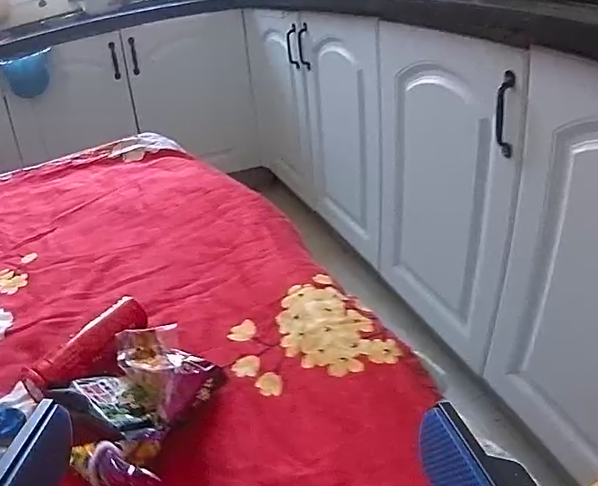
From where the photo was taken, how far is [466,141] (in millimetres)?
793

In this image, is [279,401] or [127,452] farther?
[279,401]

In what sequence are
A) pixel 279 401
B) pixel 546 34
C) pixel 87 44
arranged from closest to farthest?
pixel 279 401 → pixel 546 34 → pixel 87 44

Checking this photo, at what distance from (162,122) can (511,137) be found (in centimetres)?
126.9

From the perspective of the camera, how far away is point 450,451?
0.315ft

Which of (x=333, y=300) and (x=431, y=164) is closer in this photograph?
(x=333, y=300)

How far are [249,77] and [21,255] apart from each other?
1.41 metres

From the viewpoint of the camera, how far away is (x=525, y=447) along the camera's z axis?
0.83 m

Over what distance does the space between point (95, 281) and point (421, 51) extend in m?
0.69

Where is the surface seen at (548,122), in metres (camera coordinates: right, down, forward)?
(0.336, -0.163, 0.615)

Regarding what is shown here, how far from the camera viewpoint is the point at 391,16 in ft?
2.83

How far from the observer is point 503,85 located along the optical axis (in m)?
0.66

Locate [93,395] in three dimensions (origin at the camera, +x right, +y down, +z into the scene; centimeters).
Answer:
(-11.1, 8.3, 25.3)

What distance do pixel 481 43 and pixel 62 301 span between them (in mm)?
655

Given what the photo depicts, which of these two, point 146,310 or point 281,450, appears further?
point 146,310

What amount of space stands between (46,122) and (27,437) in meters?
1.66

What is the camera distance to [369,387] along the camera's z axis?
0.27m

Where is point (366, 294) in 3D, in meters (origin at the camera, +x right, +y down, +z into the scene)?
(0.175, 0.131, 1.303)

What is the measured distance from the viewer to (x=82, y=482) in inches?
8.88

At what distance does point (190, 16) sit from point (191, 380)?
1580 millimetres

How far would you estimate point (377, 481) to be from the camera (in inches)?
8.88

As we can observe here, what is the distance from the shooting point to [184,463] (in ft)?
0.80

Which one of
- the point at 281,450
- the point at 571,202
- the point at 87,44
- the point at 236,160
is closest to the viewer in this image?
the point at 281,450
